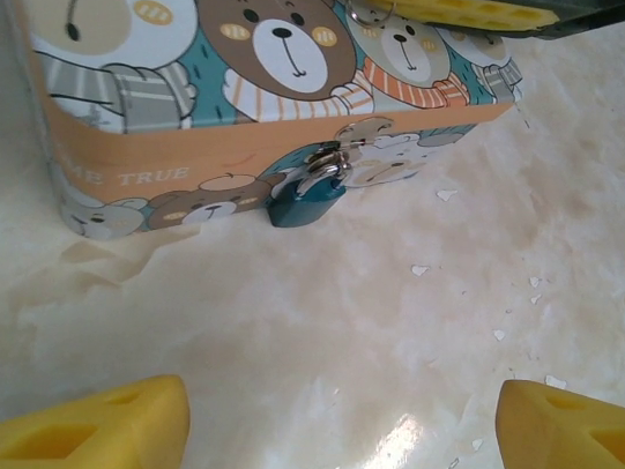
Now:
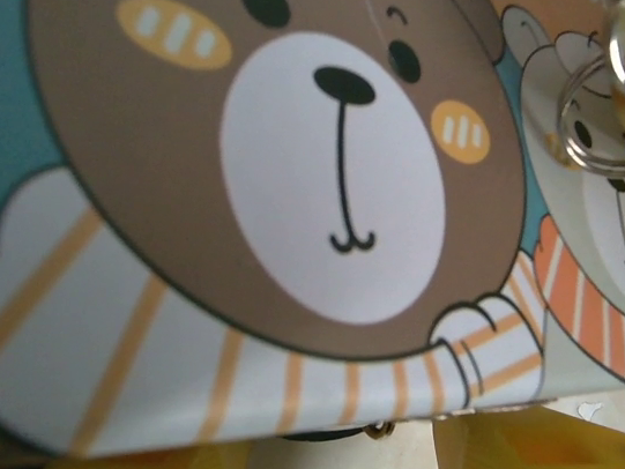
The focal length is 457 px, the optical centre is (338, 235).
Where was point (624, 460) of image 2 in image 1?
on the gripper
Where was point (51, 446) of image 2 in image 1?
on the gripper
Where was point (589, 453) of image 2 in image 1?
on the gripper
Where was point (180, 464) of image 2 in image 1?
on the gripper
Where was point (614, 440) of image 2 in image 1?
on the gripper
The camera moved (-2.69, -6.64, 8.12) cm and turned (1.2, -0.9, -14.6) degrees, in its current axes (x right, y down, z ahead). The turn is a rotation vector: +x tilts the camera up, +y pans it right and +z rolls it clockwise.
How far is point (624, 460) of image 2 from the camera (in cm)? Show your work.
In image 1: it moves with the camera, so can't triangulate
Estimated depth: about 6.1 cm
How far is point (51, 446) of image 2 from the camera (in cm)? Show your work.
In image 1: it moves with the camera, so can't triangulate
Estimated depth: about 3.9 cm
